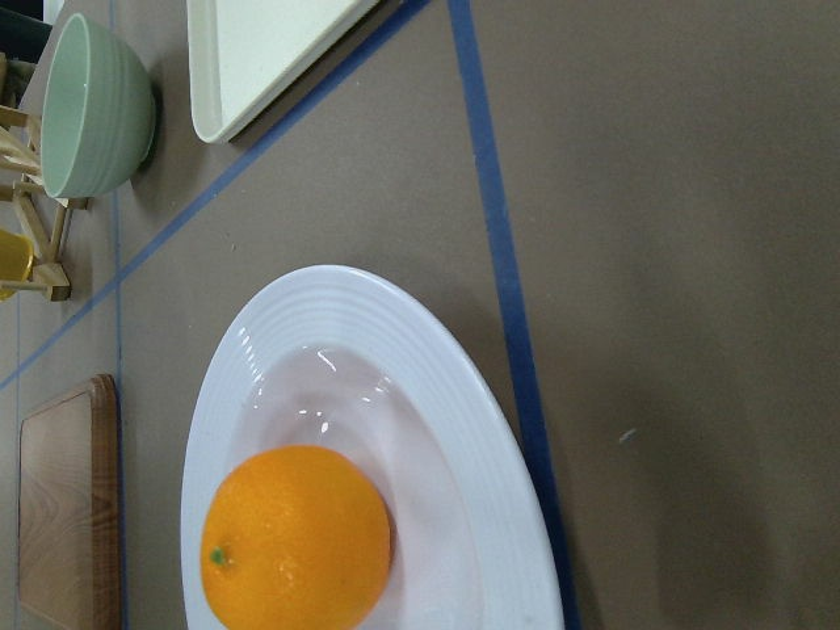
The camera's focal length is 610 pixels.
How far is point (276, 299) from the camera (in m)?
0.250
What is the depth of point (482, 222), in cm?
21.6
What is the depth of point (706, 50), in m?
0.162
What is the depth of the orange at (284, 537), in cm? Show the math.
True size ≈ 6.9 cm
Edge pixels: (202, 537), (393, 537)
Apparent size = 393 − 202 = 191 px
Distance from the camera = focal length × true size ÷ apparent size = 610 × 6.9 ÷ 191 = 22.0 cm
